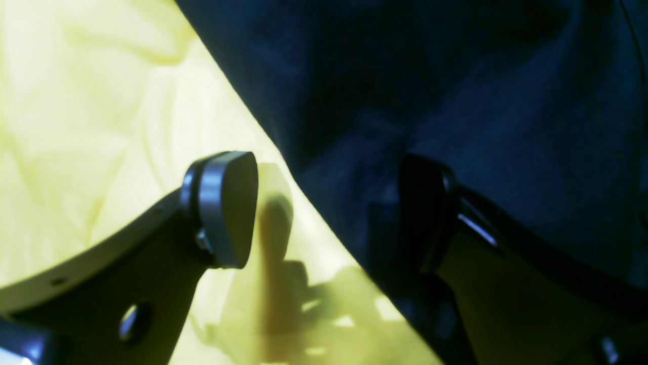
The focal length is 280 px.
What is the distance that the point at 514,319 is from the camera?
60mm

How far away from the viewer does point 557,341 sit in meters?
0.05

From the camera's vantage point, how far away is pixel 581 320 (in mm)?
47

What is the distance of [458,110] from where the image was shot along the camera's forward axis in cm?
11.1

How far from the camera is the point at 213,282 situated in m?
0.13

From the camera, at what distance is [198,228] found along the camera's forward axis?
0.08 metres

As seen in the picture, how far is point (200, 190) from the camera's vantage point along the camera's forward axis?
0.07 metres

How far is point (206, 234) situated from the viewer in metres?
0.08

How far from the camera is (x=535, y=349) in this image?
0.06 meters
